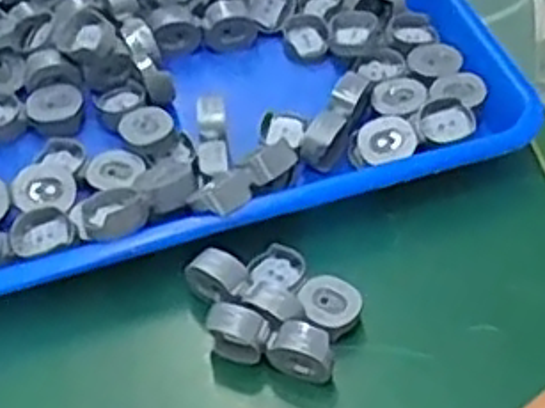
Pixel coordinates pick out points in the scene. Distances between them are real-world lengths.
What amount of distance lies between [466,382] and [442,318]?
34 millimetres

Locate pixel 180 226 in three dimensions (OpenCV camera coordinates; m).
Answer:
(-0.040, 0.010, 0.437)

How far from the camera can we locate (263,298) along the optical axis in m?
0.418

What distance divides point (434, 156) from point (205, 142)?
10.9 centimetres

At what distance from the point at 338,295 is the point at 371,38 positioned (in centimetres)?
16.4

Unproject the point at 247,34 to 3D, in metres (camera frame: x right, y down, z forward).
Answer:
(-0.013, -0.091, 0.542)

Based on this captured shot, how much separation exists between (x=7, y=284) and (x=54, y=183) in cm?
5.8

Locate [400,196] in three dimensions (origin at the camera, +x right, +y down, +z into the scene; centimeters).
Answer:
(6.3, -0.4, 48.0)

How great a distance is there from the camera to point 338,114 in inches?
19.25

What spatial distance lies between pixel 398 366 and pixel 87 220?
0.152 metres

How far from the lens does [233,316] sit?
0.414m

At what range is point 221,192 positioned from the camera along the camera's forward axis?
448 millimetres

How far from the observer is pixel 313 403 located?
1.354ft

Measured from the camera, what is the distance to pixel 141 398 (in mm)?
419

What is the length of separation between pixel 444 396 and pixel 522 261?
0.089m

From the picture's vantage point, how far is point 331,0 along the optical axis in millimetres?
554

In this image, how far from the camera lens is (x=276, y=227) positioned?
0.456m

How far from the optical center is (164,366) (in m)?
0.430
